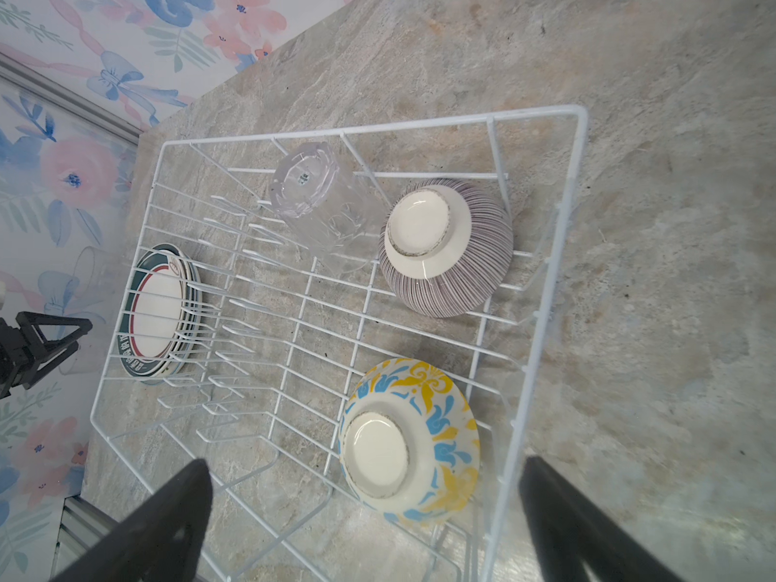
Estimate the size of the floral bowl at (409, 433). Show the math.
True size ≈ 10.3 cm
Edge pixels: (340, 439), (479, 441)
Size in pixels = √((479 − 340)² + (441 − 439)²) = 139 px
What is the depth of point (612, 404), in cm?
22.8
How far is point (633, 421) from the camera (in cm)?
22.0
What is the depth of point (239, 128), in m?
0.528
